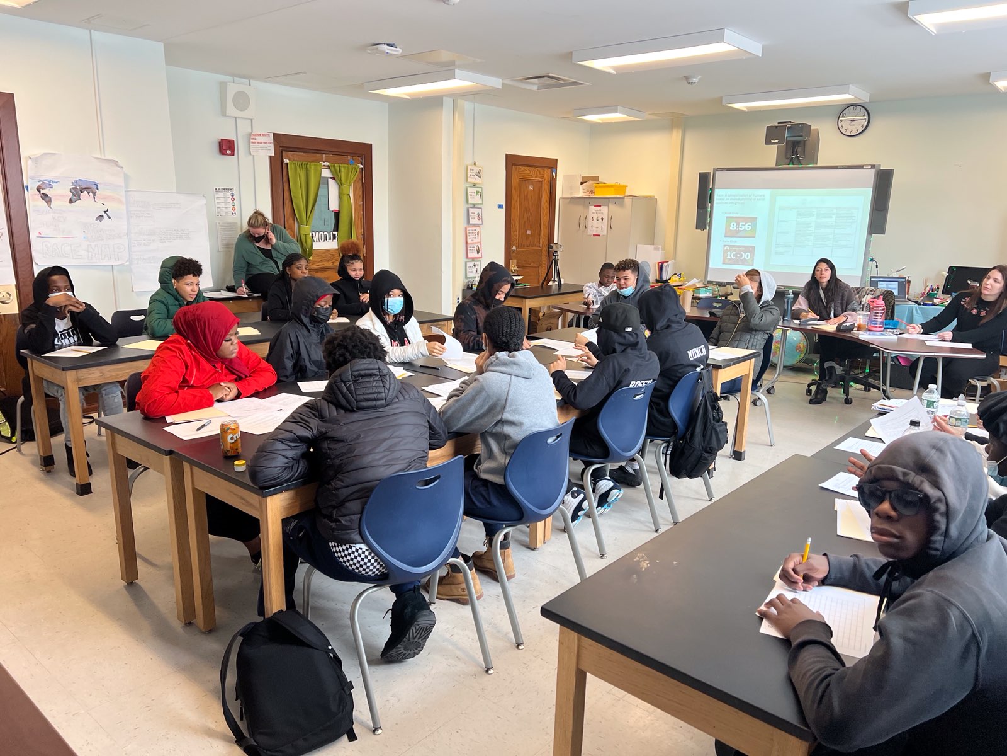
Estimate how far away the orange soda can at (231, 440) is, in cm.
222.5
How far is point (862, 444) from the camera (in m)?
2.400
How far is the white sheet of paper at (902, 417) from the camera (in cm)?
257.6
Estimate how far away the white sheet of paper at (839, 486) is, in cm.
205.1
